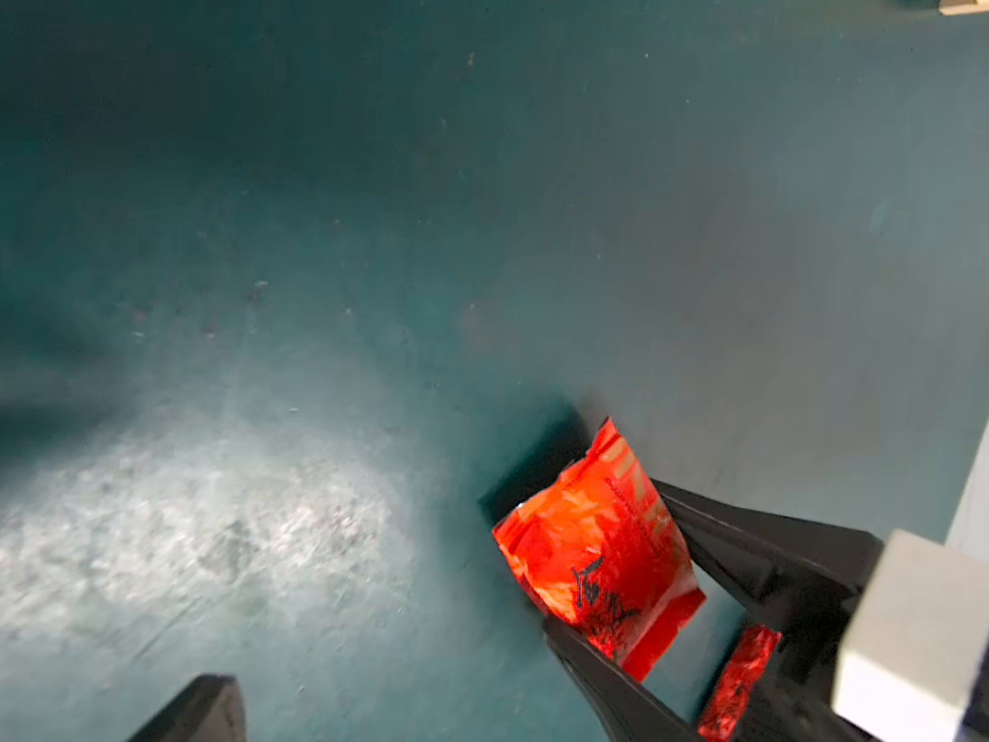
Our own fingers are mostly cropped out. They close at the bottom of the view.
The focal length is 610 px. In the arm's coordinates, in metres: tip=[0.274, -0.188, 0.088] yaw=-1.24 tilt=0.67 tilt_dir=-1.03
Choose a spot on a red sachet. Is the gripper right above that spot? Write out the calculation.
Red sachet: pixel (592, 542)
Spot straight below the gripper: (307, 502)
Error right in the picture ≈ 0.081 m
Error up in the picture ≈ -0.033 m
Picture right, in the arm's axes = (cos(yaw), sin(yaw)) = (cos(-1.24), sin(-1.24)) = (0.325, -0.946)
Picture up, in the arm's axes = (-sin(yaw), cos(yaw)) = (0.946, 0.325)
Move = error right × picture right + error up × picture up = 0.081 × (0.325, -0.946) + (-0.033) × (0.946, 0.325) = (-0.005, -0.087) m
New position = tip + move = (0.274, -0.188) + (-0.005, -0.087) = (0.269, -0.275) m
Distance to move = √((-0.005)² + (-0.087)²) = 0.087 m
Lined up (within 0.02 m)? 0.087 ≥ 0.02, so no
